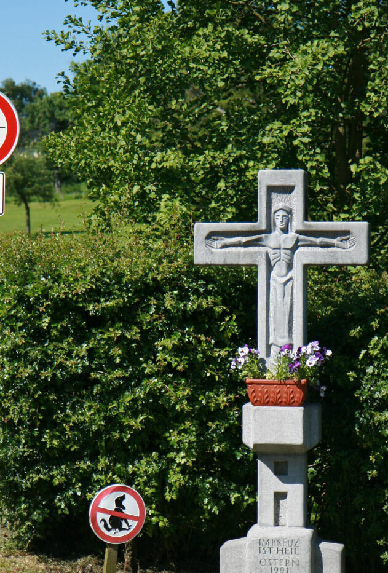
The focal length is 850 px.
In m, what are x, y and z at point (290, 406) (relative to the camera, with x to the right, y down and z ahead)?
(0.64, 0.80, 5.68)

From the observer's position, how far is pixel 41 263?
632 cm

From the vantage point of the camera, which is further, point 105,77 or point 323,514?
point 105,77

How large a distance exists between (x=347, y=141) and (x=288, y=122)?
1640mm

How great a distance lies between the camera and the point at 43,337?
619cm

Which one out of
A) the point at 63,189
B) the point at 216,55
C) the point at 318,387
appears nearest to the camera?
the point at 318,387

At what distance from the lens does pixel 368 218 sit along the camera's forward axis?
31.3 feet

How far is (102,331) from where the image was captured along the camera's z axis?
20.2ft

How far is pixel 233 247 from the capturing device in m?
6.09

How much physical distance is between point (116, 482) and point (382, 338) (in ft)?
7.13

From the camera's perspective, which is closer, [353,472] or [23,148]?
[353,472]

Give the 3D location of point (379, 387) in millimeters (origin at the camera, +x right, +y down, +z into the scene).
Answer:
(1280, 695, 5890)

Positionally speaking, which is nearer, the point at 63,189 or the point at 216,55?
the point at 216,55

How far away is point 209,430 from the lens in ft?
20.3

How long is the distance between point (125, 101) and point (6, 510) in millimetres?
5120

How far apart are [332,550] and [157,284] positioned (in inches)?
87.1

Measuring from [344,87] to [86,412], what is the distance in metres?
5.69

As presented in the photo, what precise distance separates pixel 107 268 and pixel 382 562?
2.85 metres

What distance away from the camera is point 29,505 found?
6.29 metres

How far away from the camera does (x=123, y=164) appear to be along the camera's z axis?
9.67 metres

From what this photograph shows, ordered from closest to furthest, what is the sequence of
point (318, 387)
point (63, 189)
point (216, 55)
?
point (318, 387) < point (216, 55) < point (63, 189)

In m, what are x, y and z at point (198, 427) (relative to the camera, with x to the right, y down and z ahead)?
(0.03, 1.02, 6.17)

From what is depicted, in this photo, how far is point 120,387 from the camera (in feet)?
20.3
